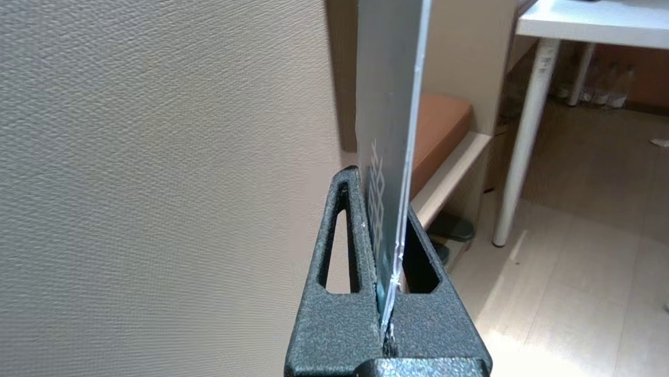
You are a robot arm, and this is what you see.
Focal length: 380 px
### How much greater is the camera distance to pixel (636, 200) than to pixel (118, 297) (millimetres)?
1215 millimeters

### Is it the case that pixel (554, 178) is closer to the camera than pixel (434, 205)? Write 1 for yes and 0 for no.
0

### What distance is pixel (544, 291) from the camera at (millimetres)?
1144 millimeters

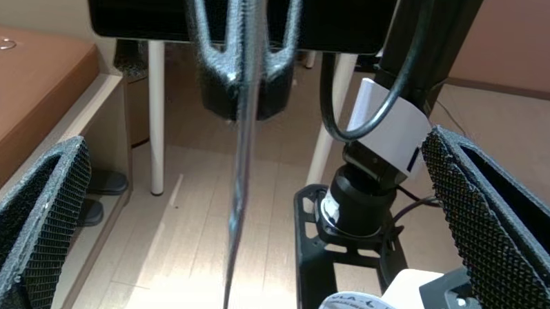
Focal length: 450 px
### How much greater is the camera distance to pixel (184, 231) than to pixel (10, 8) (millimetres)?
300 millimeters

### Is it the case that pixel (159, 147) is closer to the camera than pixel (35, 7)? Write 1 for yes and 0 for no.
0

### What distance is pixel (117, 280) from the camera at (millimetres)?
1156 millimeters

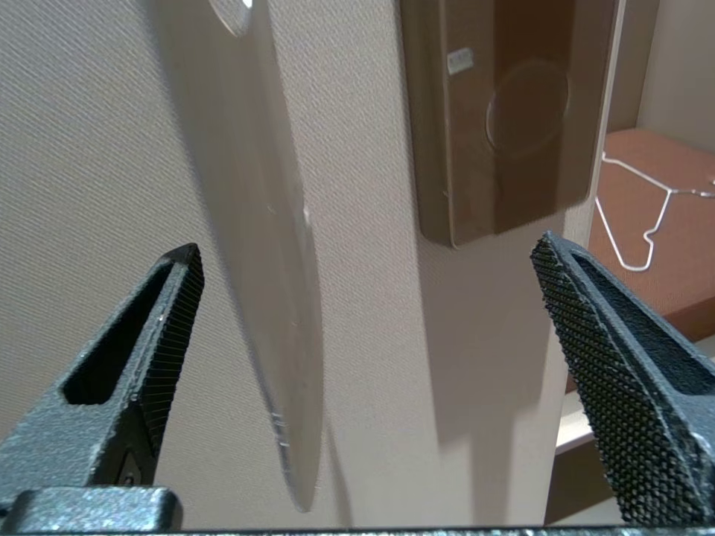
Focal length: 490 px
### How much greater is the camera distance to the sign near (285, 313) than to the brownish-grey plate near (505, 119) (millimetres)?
40 millimeters

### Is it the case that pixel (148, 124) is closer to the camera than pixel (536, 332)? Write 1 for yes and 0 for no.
1

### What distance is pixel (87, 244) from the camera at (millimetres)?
174 millimeters

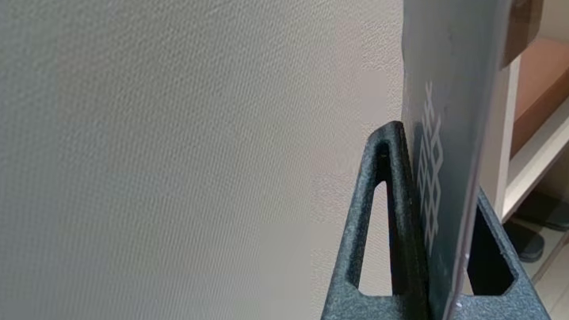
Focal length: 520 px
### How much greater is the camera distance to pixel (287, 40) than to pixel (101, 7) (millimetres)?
49 millimeters

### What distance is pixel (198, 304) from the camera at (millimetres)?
222 millimeters

